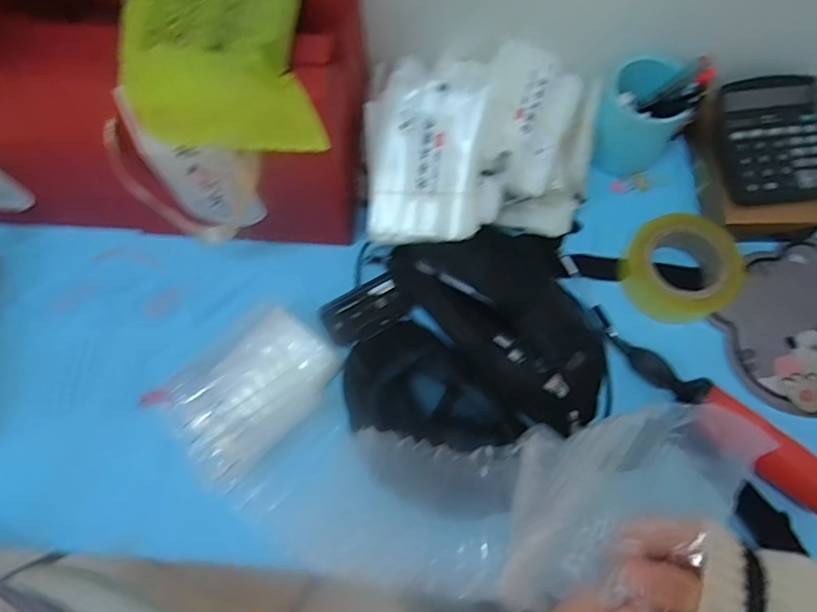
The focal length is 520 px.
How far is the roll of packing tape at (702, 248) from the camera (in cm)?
59.6
